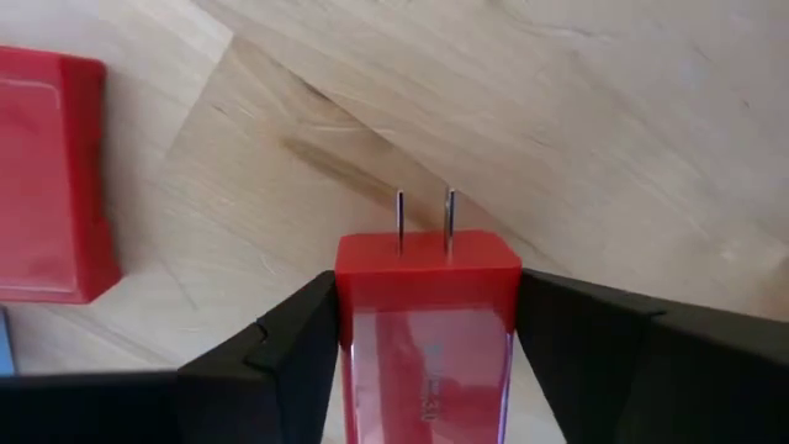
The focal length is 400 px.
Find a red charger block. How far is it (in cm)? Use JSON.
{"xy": [58, 265], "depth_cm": 9.9}
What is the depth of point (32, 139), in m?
0.09
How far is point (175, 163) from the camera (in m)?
0.11
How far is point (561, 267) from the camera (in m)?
0.12
